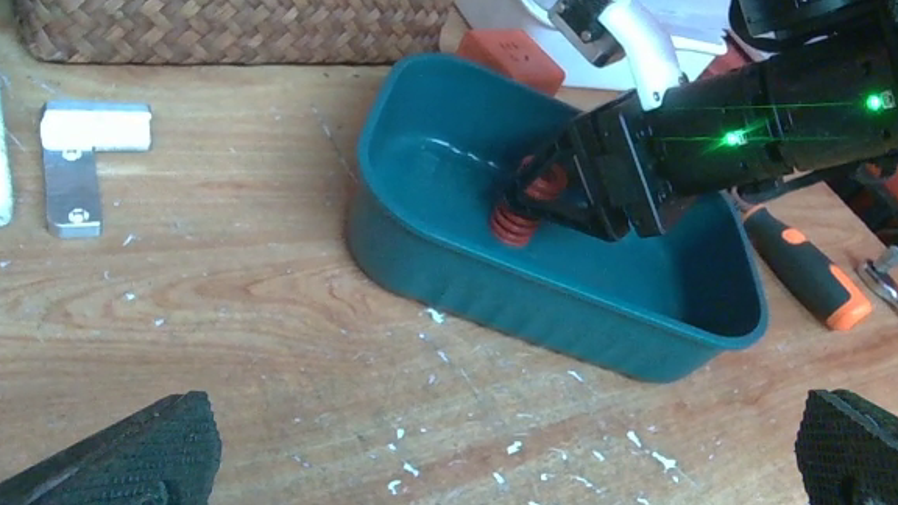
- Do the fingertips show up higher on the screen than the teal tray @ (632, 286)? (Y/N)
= N
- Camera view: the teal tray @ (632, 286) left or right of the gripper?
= right
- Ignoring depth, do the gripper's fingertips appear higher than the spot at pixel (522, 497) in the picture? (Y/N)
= Y
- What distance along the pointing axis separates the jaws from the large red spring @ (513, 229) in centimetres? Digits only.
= 25.9
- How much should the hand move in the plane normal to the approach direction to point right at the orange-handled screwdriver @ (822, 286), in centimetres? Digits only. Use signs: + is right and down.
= (+24.4, +18.5)
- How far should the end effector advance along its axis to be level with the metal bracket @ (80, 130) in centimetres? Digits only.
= 20.6
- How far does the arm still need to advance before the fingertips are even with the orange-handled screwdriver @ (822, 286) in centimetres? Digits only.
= 32.6
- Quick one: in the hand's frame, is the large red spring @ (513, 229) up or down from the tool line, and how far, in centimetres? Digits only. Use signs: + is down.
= +10.2
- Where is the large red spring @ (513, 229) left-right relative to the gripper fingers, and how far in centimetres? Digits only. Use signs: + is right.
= +0.4
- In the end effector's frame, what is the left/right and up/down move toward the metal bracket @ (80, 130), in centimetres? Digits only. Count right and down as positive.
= (-20.8, +2.1)
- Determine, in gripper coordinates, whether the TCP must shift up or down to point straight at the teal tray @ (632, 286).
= down
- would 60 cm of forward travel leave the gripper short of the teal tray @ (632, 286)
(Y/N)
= N
